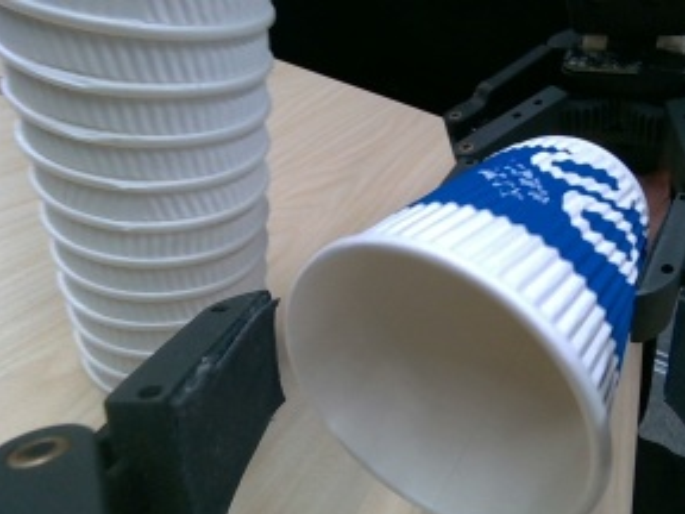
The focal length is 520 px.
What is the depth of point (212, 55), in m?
0.144
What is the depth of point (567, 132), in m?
0.192
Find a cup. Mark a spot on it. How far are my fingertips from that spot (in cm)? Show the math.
Where the fingertips would meet: pixel (470, 315), depth ~ 11.2 cm
Cup: pixel (391, 341), depth ~ 11.8 cm
Forward = object depth - fingertip depth = 11.8 - 11.2 = 0.6 cm
Right of the fingertips ~ -1.7 cm
Down from the fingertips ~ 0.6 cm
Total distance = sqrt(forward**2 + right**2 + down**2) = sqrt(0.6**2 + (-1.7)**2 + 0.6**2) = 1.9 cm
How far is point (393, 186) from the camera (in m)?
0.416
